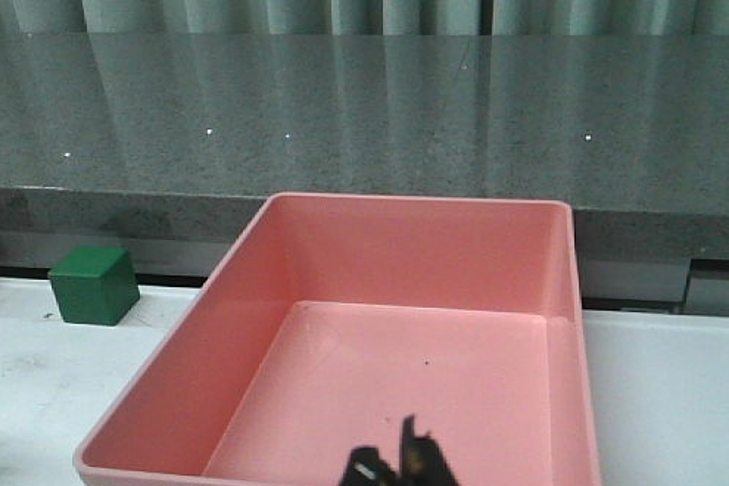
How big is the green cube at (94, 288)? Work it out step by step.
Actual span ≈ 7.0 cm
Edges: (84, 247), (103, 324)
Apparent span = √((103 - 84)² + (324 - 247)²) = 79 px
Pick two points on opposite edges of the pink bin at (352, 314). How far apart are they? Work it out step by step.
Actual span ≈ 23.9 cm
Edges: (115, 403), (588, 394)
Apparent span = √((588 - 115)² + (403 - 394)²) = 473 px
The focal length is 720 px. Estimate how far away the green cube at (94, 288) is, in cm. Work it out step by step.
Distance from the camera = focal length · actual span / apparent span = 720 · 7.0 / 79 = 63.8 cm
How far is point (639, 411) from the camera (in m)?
0.503
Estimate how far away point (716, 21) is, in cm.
108.1
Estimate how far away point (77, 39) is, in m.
1.164
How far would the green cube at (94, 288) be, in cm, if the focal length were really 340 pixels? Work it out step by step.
Distance from the camera = focal length · actual span / apparent span = 340 · 7.0 / 79 = 30.1 cm
